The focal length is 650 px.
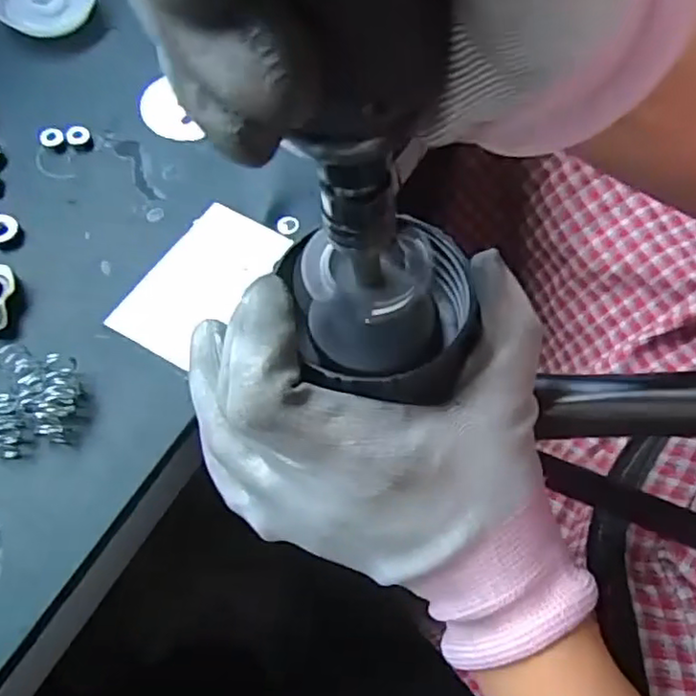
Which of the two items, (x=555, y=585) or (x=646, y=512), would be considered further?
(x=646, y=512)

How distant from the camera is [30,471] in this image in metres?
0.24

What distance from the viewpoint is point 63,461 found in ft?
0.80

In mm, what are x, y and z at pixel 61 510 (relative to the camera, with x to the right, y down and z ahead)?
(-102, 59, 234)

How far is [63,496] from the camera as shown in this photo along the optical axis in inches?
9.34

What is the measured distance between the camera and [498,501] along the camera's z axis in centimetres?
20.3

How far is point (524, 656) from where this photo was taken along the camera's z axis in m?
0.20

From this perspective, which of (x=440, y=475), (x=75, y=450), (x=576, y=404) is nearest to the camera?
(x=440, y=475)

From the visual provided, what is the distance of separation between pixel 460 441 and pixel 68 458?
0.15 meters

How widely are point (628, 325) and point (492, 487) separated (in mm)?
243

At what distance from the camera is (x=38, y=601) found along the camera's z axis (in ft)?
0.71

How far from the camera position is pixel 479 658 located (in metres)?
0.21

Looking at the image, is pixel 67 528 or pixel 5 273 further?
pixel 5 273

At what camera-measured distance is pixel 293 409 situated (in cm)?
18.1

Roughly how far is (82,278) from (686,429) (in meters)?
0.24

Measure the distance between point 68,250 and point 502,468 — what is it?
0.21m

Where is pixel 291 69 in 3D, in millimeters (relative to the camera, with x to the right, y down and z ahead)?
(-8, -41, 100)

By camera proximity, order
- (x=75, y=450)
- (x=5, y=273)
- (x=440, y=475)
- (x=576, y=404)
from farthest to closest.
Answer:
(x=5, y=273) > (x=75, y=450) > (x=576, y=404) > (x=440, y=475)

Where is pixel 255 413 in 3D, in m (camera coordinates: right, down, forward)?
(-0.025, 0.018, 0.178)

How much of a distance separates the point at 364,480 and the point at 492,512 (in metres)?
0.04

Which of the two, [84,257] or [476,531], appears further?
[84,257]

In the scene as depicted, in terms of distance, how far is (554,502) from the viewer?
0.26 m

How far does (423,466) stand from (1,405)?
0.16 m
